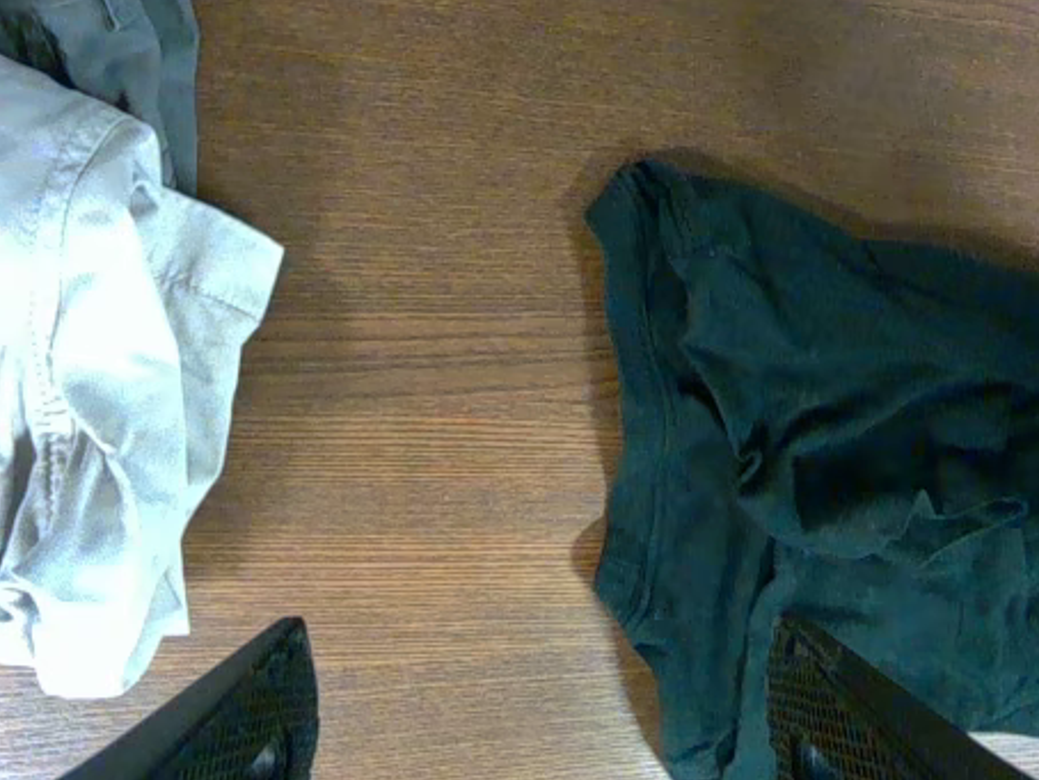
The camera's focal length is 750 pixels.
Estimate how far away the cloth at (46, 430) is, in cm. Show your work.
True size: about 16.8 cm
Edges: (46, 78), (46, 689)
Size in pixels = 689 - 78 = 611 px
Distance from the camera = focal length * true size / size in pixels = 750 * 16.8 / 611 = 20.6 cm
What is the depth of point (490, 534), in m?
0.289
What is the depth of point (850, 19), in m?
0.310
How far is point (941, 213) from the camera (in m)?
0.323
